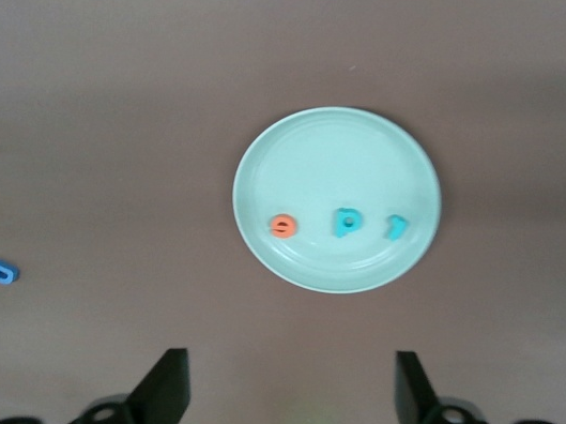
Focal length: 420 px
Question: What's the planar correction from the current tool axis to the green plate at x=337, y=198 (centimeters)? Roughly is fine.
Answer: right: 3 centimeters / up: 5 centimeters

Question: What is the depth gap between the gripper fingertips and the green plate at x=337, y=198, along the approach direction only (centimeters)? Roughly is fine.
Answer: approx. 27 centimeters

